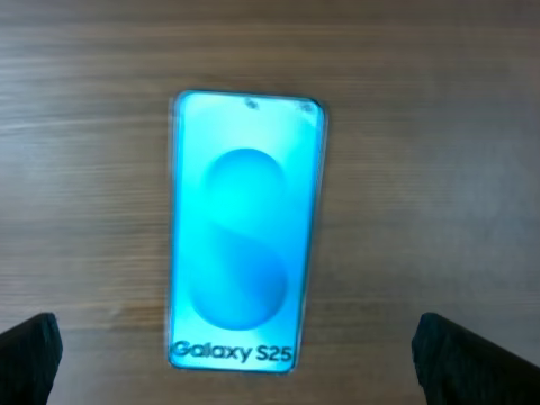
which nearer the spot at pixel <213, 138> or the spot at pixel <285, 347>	The spot at pixel <213, 138>.
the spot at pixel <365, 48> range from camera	18 centimeters.
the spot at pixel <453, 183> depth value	20 centimeters.
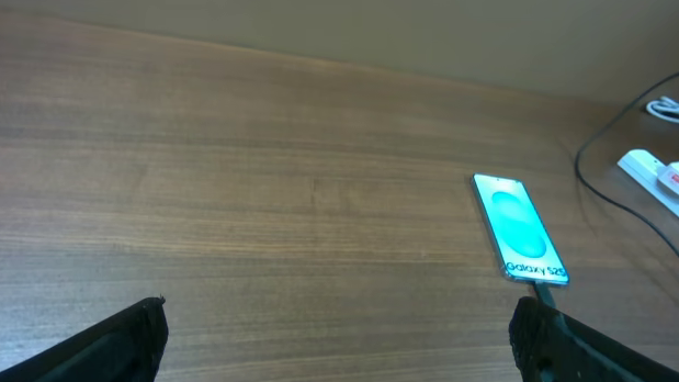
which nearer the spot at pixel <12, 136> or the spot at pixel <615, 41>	The spot at pixel <12, 136>.
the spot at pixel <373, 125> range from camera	48 centimeters.
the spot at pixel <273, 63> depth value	54 centimeters.
